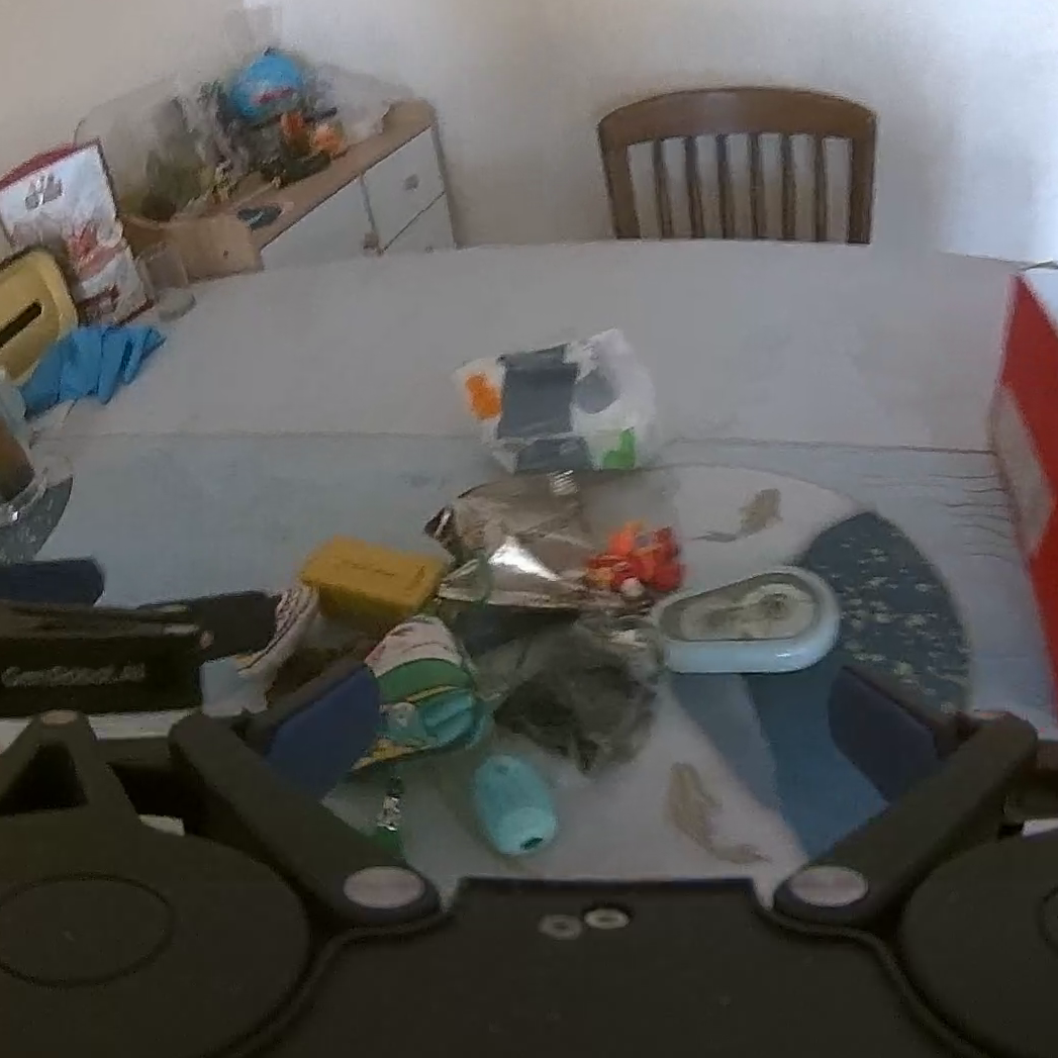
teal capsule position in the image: (513, 801)
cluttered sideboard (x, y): (291, 170)
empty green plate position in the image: No empty green plate in view
